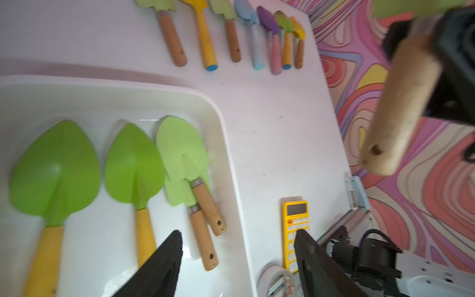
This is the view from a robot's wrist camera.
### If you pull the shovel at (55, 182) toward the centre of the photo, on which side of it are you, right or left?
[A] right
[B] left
[A] right

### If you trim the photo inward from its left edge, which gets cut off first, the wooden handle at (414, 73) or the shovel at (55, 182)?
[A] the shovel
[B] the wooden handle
[A] the shovel

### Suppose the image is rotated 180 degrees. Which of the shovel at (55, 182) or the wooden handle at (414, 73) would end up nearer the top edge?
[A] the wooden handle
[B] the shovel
[B] the shovel

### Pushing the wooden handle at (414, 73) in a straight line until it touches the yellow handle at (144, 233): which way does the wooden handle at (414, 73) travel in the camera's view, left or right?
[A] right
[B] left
[B] left

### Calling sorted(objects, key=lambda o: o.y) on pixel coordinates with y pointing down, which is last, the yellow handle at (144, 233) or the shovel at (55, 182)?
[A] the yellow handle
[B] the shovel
[A] the yellow handle

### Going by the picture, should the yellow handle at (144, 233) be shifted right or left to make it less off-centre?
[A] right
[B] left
[A] right

